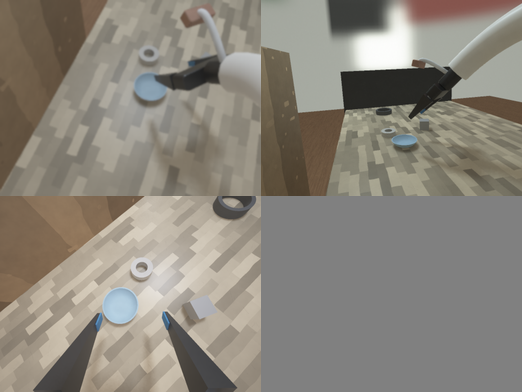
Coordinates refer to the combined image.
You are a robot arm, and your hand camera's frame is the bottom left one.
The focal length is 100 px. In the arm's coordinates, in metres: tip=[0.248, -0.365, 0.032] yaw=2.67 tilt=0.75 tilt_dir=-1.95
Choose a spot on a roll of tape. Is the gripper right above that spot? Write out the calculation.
Roll of tape: at (140, 263)
Spot straight below the gripper: (135, 316)
Error right in the picture ~ 0.019 m
Error up in the picture ~ 0.144 m
Picture right, in the arm's axes = (cos(yaw), sin(yaw)) = (cos(2.67), sin(2.67)) = (-0.891, 0.454)
Picture up, in the arm's axes = (-sin(yaw), cos(yaw)) = (-0.454, -0.891)
Move = error right * picture right + error up * picture up = 0.019 * (-0.891, 0.454) + 0.144 * (-0.454, -0.891) = (-0.082, -0.120) m
Target = tip + move = (0.248, -0.365) + (-0.082, -0.120) = (0.166, -0.485) m
Distance to move = sqrt((-0.082)**2 + (-0.120)**2) = 0.145 m
Lined up (within 0.02 m)? 0.145 >= 0.02, so no
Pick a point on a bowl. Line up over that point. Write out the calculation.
Bowl: at (120, 305)
Spot straight below the gripper: (135, 316)
Error right in the picture ~ -0.039 m
Error up in the picture ~ 0.030 m
Picture right, in the arm's axes = (cos(yaw), sin(yaw)) = (cos(2.67), sin(2.67)) = (-0.891, 0.454)
Picture up, in the arm's axes = (-sin(yaw), cos(yaw)) = (-0.454, -0.891)
Move = error right * picture right + error up * picture up = -0.039 * (-0.891, 0.454) + 0.030 * (-0.454, -0.891) = (0.021, -0.044) m
Target = tip + move = (0.248, -0.365) + (0.021, -0.044) = (0.269, -0.409) m
Distance to move = sqrt(0.021**2 + (-0.044)**2) = 0.049 m
Lined up already (within 0.02 m)? 0.049 >= 0.02, so no
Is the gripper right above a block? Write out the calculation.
Block: at (200, 308)
Spot straight below the gripper: (135, 316)
Error right in the picture ~ 0.139 m
Error up in the picture ~ 0.015 m
Picture right, in the arm's axes = (cos(yaw), sin(yaw)) = (cos(2.67), sin(2.67)) = (-0.891, 0.454)
Picture up, in the arm's axes = (-sin(yaw), cos(yaw)) = (-0.454, -0.891)
Move = error right * picture right + error up * picture up = 0.139 * (-0.891, 0.454) + 0.015 * (-0.454, -0.891) = (-0.131, 0.050) m
Target = tip + move = (0.248, -0.365) + (-0.131, 0.050) = (0.117, -0.315) m
Distance to move = sqrt((-0.131)**2 + 0.050**2) = 0.140 m
Lined up (within 0.02 m)? 0.140 >= 0.02, so no
